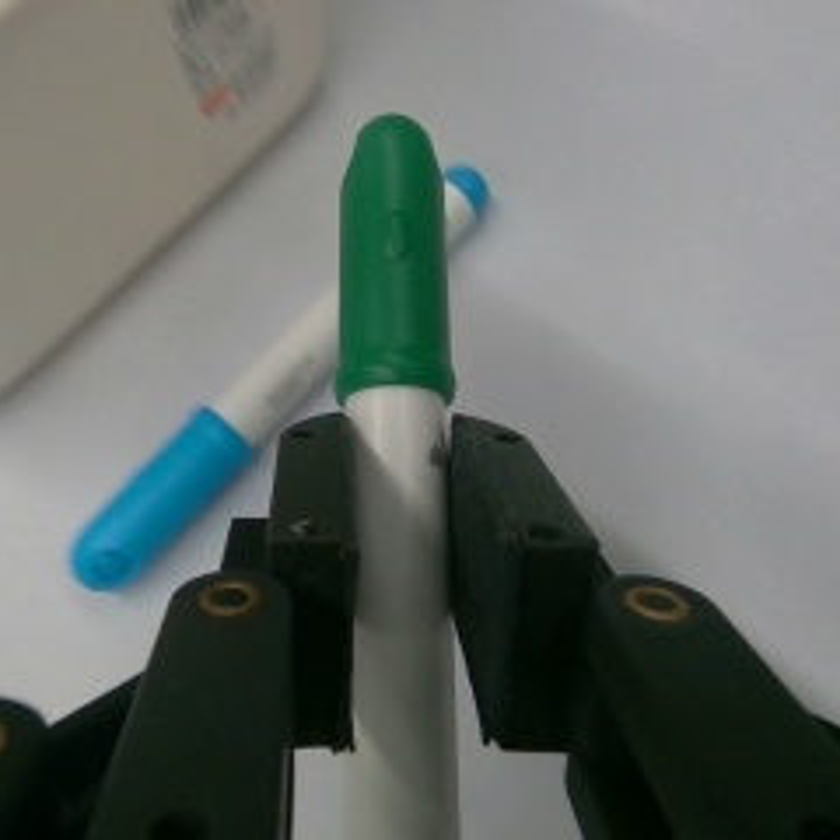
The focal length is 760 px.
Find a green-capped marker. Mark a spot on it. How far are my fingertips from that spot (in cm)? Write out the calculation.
Where the fingertips would meet: at (382, 465), depth ≈ 11.2 cm
Green-capped marker: at (397, 316), depth ≈ 10.6 cm
Forward = object depth − fingertip depth = 10.6 − 11.2 = -0.6 cm
Right of the fingertips ≈ 0.2 cm
Down from the fingertips ≈ -2.1 cm
Total distance = √(forward² + right² + down²) = √((-0.6)² + 0.2² + (-2.1)²) = 2.2 cm
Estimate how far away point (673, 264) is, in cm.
18.5
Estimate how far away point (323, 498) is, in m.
0.082
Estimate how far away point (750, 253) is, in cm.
18.3
